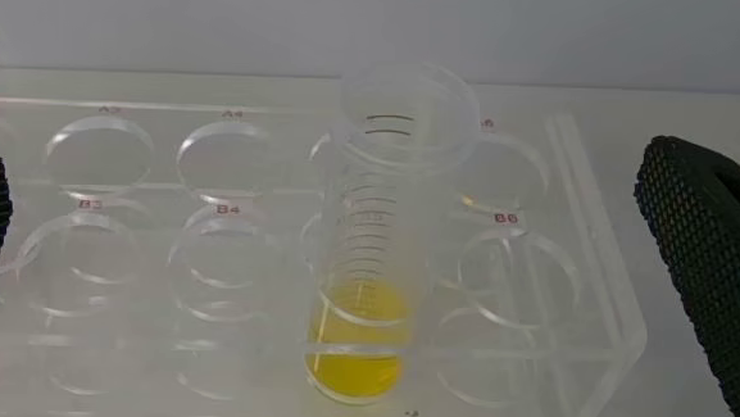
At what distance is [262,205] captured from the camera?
0.267 meters

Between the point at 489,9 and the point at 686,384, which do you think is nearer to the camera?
the point at 686,384

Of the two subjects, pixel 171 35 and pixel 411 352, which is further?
pixel 171 35

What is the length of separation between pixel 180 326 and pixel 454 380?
0.085 metres

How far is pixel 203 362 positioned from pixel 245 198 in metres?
0.053

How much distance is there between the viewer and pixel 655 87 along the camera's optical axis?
389 mm

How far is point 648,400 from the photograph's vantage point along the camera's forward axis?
0.917 ft

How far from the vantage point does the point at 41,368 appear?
240mm

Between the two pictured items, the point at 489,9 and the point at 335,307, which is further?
the point at 489,9

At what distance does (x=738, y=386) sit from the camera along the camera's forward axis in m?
0.107

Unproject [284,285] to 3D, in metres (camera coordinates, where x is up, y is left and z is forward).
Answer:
(-0.024, 0.027, 0.260)

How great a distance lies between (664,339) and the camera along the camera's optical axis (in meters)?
0.297

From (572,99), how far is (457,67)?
0.052 metres

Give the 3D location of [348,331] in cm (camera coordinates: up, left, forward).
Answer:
(-3.3, 0.7, 22.8)

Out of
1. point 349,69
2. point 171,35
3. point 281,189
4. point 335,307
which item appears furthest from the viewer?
point 349,69

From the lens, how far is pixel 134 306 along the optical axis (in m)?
0.258

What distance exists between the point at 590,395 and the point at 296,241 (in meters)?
0.097

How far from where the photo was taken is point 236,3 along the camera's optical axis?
33.0cm

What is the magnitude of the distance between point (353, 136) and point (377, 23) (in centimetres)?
15.3

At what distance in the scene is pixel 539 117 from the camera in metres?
0.365

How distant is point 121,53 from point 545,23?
6.95 inches

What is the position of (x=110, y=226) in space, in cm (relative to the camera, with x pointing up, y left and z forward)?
(-0.6, 8.4, 26.3)

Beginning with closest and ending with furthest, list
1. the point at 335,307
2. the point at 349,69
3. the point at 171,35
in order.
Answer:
1. the point at 335,307
2. the point at 171,35
3. the point at 349,69
